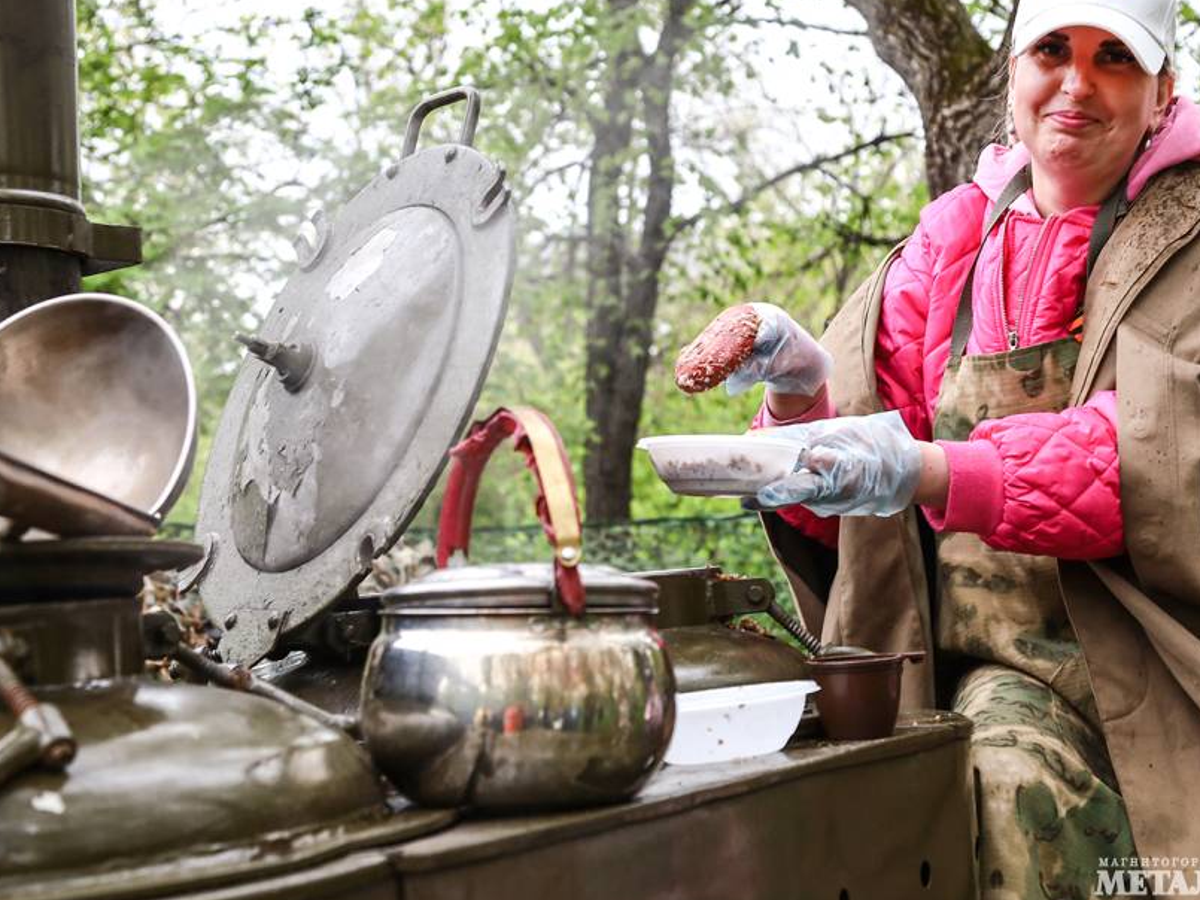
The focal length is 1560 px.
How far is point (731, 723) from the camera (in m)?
1.956
